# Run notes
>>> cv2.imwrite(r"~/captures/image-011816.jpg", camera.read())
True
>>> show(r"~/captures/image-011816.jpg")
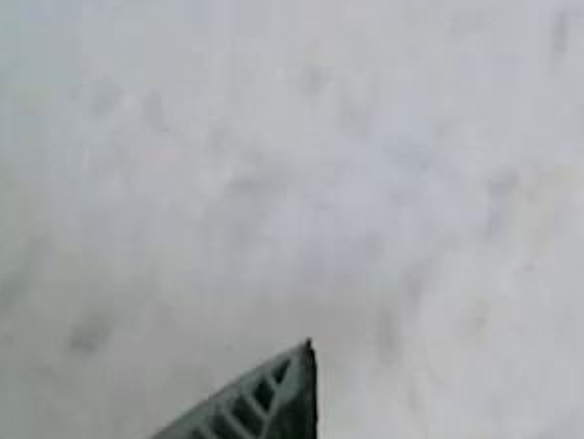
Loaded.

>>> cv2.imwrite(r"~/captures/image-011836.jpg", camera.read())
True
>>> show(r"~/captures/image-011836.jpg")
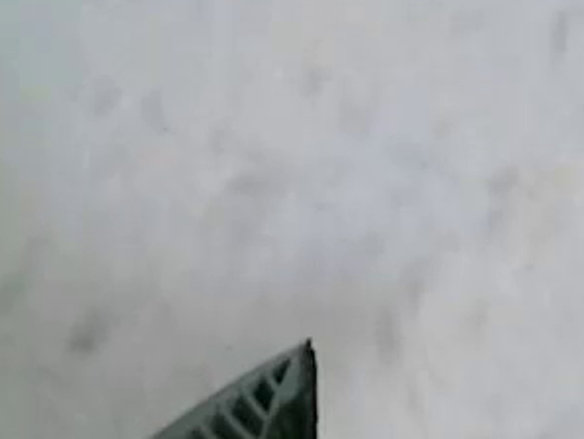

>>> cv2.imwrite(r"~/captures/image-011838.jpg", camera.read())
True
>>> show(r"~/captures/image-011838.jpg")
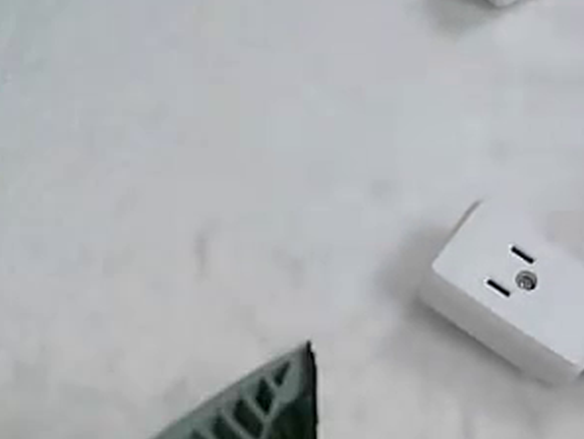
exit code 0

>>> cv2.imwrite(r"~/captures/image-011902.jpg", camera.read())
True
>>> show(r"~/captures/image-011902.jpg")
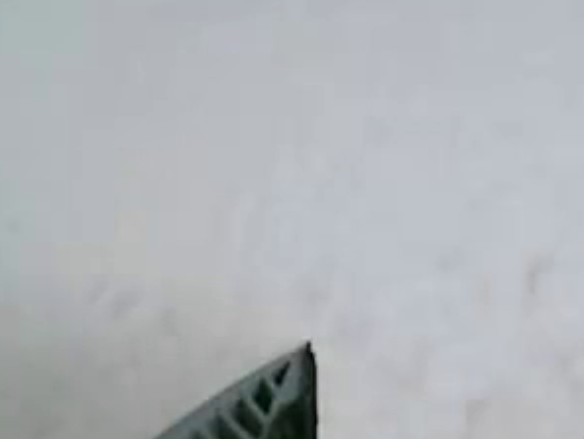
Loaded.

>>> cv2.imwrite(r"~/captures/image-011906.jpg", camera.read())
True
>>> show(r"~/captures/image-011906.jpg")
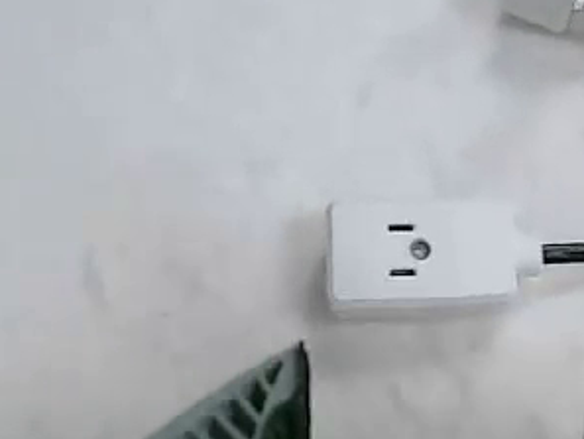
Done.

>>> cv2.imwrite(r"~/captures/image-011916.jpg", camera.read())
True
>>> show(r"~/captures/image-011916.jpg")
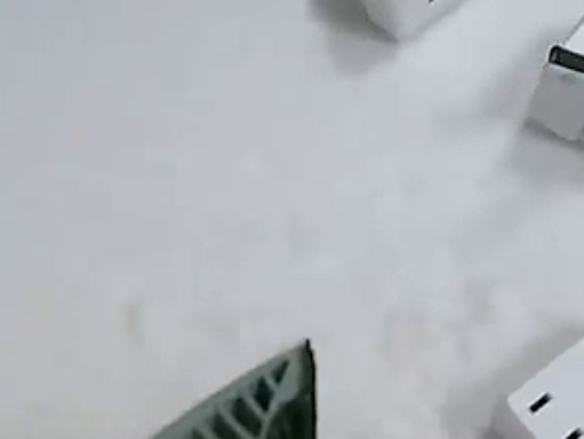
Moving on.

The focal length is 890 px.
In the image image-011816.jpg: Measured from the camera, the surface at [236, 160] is 20.1cm away.
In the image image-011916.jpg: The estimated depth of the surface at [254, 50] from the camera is 29.4cm.
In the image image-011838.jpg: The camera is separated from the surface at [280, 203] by 25.0cm.
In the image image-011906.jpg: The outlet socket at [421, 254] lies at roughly 21.7cm from the camera.
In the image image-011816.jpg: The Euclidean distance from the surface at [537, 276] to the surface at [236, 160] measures 7.0cm.
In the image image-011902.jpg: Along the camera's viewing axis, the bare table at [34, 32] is 28.4cm out.
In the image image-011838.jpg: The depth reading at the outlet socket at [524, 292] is 21.2cm.
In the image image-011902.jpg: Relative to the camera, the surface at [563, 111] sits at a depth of 26.7cm.
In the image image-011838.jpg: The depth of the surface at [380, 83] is 26.8cm.
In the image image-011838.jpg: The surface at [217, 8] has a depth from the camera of 28.7cm.
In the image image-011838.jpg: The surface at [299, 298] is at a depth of 23.5cm.
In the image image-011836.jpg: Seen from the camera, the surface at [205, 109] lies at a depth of 20.6cm.
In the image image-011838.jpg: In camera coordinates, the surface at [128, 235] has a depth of 24.9cm.
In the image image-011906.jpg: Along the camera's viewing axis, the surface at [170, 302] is 23.7cm out.
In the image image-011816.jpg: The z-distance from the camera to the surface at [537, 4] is 20.7cm.
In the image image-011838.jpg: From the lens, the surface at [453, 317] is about 22.1cm away.
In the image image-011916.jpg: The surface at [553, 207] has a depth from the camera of 25.2cm.
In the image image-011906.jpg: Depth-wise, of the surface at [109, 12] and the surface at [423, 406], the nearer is the surface at [423, 406].
